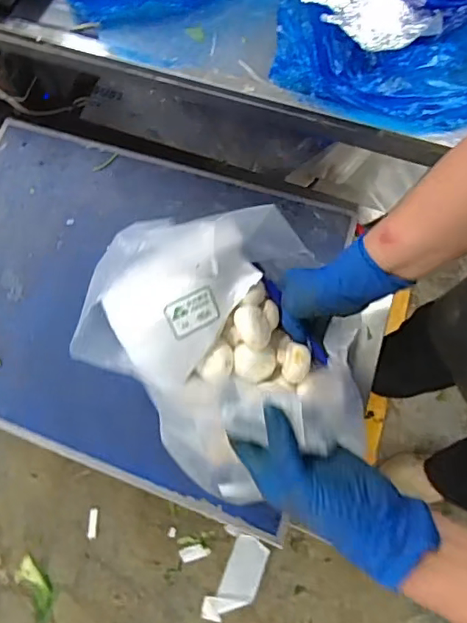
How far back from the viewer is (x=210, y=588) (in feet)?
4.139

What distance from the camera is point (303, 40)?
1.815ft

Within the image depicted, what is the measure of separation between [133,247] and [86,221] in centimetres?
25.7

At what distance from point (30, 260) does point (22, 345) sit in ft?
0.416

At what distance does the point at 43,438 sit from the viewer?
27.52 inches

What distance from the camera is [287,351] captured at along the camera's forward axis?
59.7 centimetres

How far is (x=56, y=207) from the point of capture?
763 mm

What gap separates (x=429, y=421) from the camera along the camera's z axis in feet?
4.445

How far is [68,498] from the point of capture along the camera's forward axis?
1272 millimetres

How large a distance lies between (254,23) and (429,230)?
0.386 m

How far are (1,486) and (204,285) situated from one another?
3.204 feet

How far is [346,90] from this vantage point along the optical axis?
0.549 metres

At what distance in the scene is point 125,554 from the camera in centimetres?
126.5

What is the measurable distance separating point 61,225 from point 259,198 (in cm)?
31.0

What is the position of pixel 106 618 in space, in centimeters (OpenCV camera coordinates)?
(-29.5, 63.9, 124.9)

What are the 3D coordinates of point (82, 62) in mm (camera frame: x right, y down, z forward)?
(-200, -330, 601)

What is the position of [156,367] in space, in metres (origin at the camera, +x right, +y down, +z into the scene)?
(-0.087, 0.052, 0.562)
